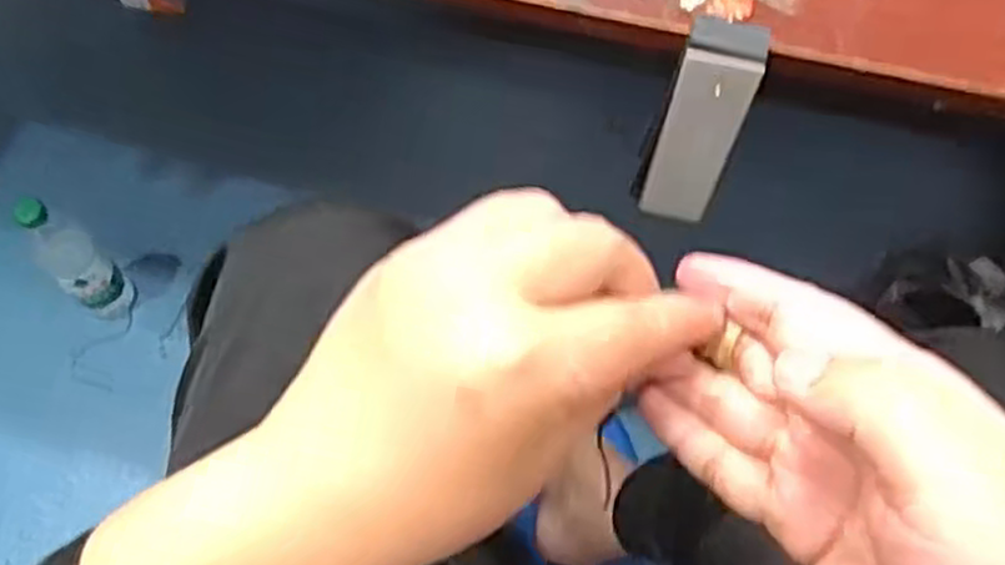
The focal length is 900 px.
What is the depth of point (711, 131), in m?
0.41
